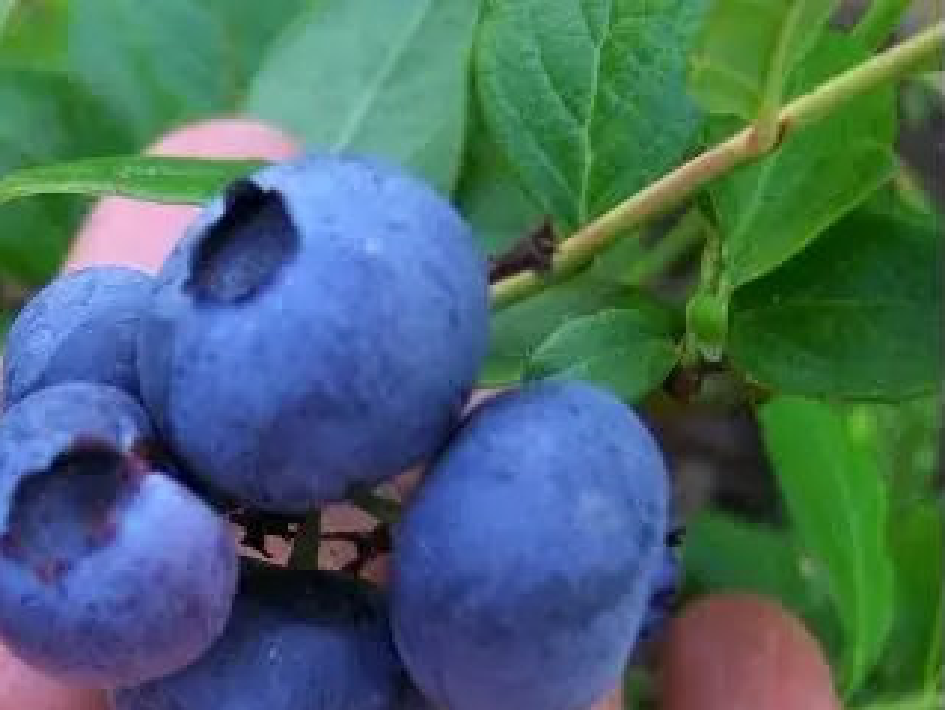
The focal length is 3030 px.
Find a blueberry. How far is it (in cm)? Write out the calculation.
Location: (316, 331)
Endpoints: (188, 464), (441, 197)
Apparent size = √((441 − 188)² + (464 − 197)²) = 368 px
Actual size ≈ 2.1 cm
Distance from the camera = focal length × actual size ÷ apparent size = 3030 × 2.1 ÷ 368 = 17.3 cm
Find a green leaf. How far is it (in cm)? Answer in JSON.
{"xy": [117, 182], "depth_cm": 20.2}
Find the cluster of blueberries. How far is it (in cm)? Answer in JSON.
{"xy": [304, 429], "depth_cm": 17.3}
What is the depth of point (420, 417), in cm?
17.6
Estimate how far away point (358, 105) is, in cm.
25.2
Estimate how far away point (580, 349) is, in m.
0.197
